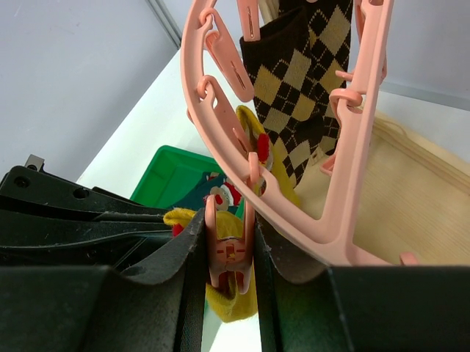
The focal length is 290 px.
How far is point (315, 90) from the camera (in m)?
0.330
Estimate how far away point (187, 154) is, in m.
0.589
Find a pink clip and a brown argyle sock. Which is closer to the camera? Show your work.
Pink clip: pixel (222, 50), depth ≈ 18.4 cm
Brown argyle sock: pixel (328, 17), depth ≈ 27.0 cm
Comparison: 18.4 < 27.0
Closer: pink clip
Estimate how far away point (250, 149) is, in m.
0.188
